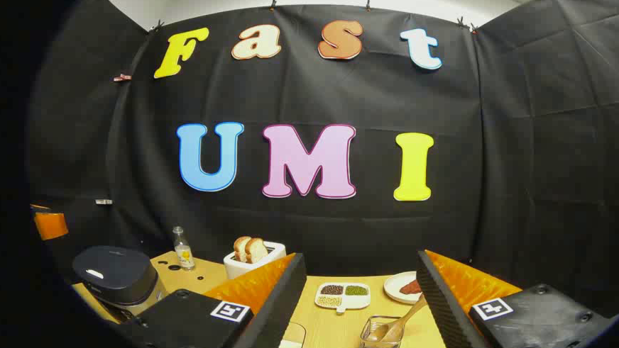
depth of the plate at (392,286) (m): 0.614
pixel of the small bottle: (182,249)
